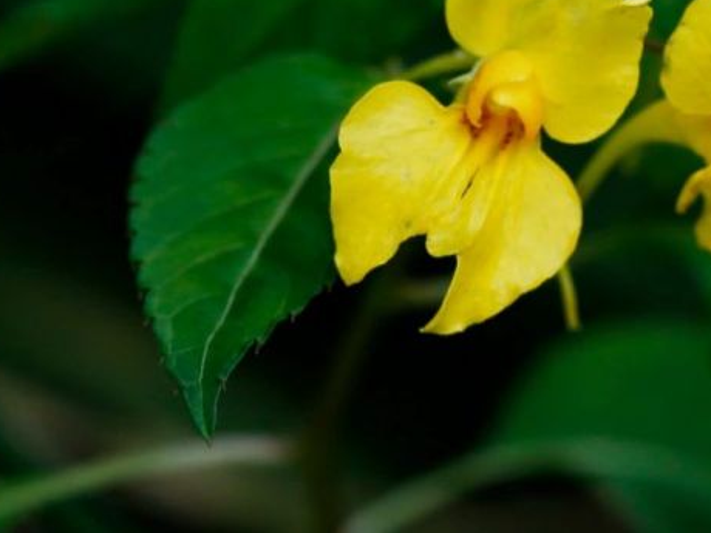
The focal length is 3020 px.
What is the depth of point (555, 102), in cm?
22.2
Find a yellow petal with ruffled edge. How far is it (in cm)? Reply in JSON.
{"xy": [554, 27], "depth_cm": 22.0}
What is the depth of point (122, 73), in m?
0.41
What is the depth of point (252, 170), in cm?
22.3
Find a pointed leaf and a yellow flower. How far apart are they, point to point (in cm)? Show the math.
Pointed leaf: pixel (235, 213), depth ≈ 22.0 cm
Yellow flower: pixel (493, 127), depth ≈ 22.2 cm
Offset across the image ≈ 2.0 cm
Depth offset = 22.2 − 22.0 = 0.2 cm
Straight-line distance = √(offset across the image² + depth offset²) = √(2.0² + 0.2²) = 2.0 cm
